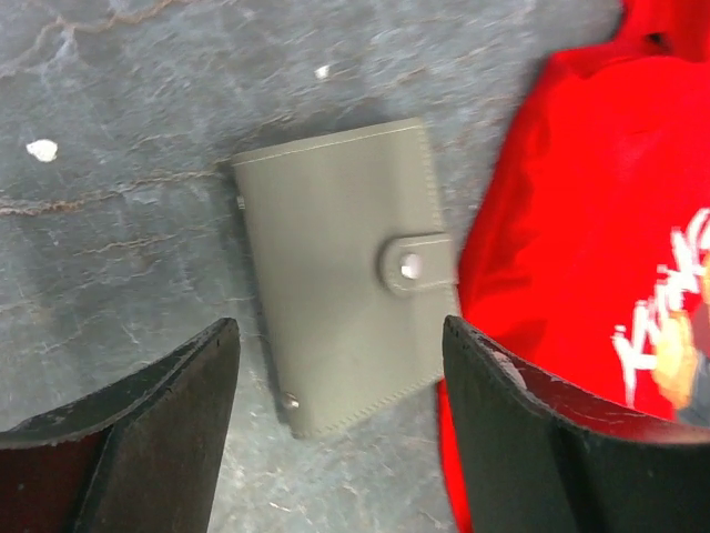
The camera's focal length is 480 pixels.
Given 0.3 meters, is point (206, 93) nearer the camera than that?
Answer:
Yes.
Estimate the distance from the camera to point (333, 24).
Answer:
Approx. 0.180 meters.
does point (178, 253) sit closer to the lens than point (122, 490) does
Answer:
No.
Camera-to-point (194, 69) range?
Answer:
Approx. 0.154 meters.
